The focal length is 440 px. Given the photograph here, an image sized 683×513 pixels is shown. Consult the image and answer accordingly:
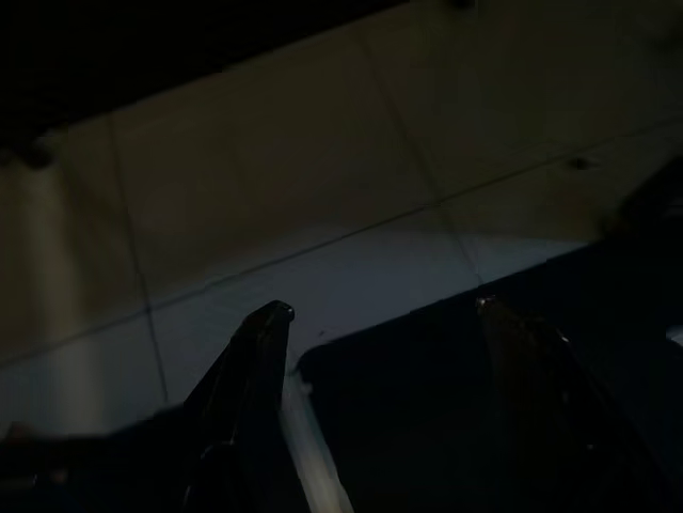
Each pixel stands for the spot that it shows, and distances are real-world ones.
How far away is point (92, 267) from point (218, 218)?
0.261 metres

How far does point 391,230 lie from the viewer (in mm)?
823

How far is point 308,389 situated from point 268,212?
34.9cm

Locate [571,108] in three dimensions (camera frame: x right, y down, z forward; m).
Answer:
(0.461, -0.292, 0.891)

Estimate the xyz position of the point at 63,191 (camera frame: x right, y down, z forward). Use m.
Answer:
(-0.594, -0.121, 0.891)

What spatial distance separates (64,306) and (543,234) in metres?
0.914

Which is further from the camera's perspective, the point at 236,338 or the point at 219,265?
the point at 219,265

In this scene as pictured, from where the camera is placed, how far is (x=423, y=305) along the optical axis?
2.482ft

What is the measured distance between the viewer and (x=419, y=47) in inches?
37.55

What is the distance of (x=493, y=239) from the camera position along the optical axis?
0.808 metres

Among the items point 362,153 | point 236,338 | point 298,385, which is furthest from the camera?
point 362,153

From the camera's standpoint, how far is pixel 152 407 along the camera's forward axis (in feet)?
2.349

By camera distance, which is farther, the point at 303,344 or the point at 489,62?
the point at 489,62

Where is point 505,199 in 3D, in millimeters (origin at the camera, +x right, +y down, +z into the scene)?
(305, -99, 838)

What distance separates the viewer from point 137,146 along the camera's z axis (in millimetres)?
918

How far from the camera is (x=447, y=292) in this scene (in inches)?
30.18

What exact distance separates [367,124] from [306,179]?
0.174 metres

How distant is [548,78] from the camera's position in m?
0.914

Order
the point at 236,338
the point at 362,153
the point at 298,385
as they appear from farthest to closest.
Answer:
the point at 362,153
the point at 298,385
the point at 236,338

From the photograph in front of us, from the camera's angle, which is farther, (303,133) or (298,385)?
(303,133)

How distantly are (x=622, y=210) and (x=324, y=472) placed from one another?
26.22 inches

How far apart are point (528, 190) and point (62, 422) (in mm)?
940

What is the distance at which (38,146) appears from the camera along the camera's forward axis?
90.2 cm
